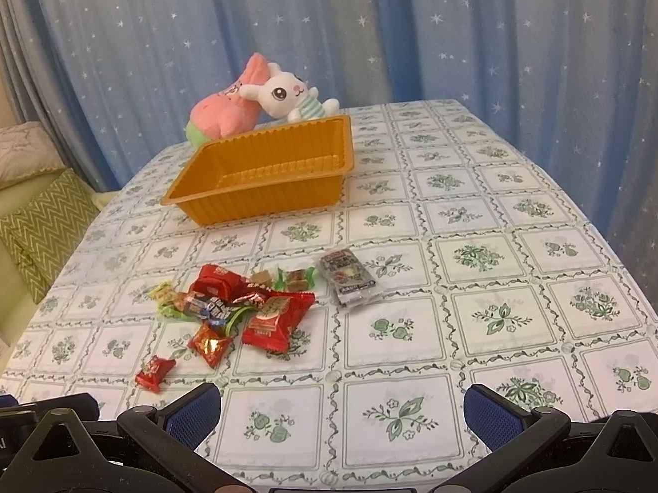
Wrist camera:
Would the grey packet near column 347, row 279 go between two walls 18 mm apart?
no

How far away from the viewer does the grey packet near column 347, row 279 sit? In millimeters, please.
360 mm

